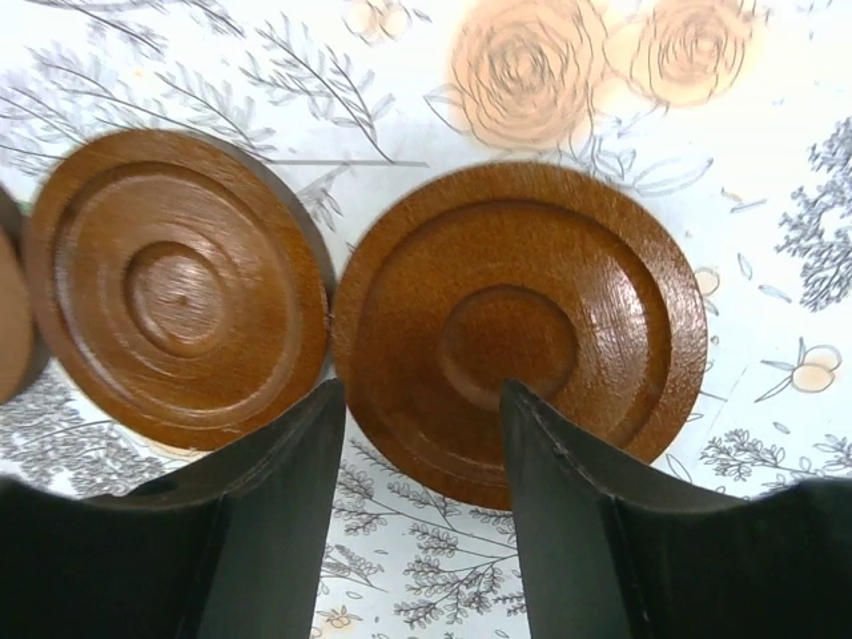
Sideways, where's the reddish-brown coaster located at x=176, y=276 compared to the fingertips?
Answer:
left by 8.2 cm
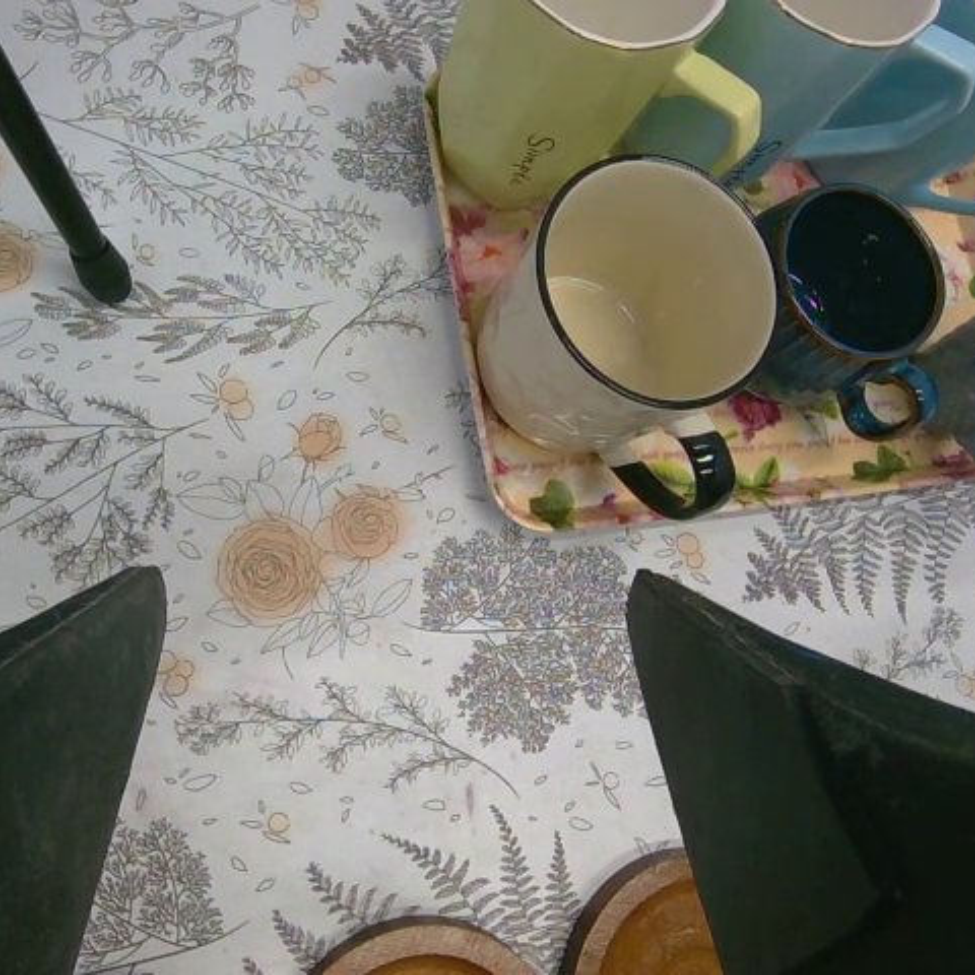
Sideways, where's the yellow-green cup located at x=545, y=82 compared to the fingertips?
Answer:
right by 4.7 cm
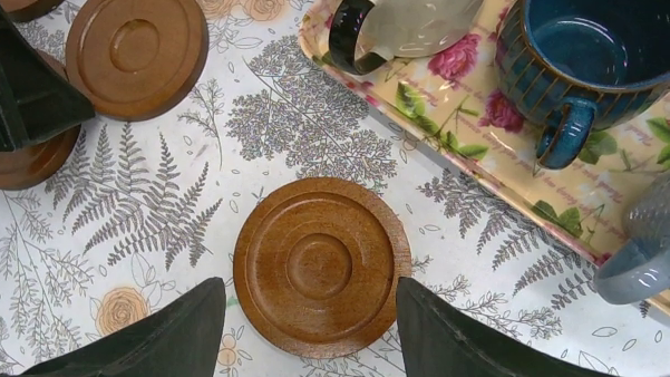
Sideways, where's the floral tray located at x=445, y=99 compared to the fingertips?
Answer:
right by 8.2 cm
